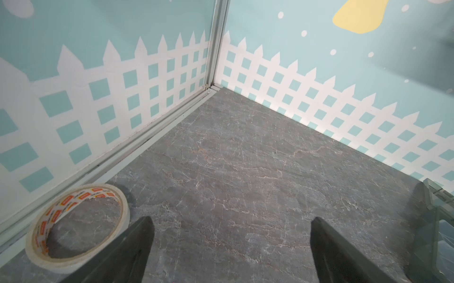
gripper lateral delta to the tape (cm; positive means left):
20.8
forward fingertip travel left to the tape (cm):
8.4
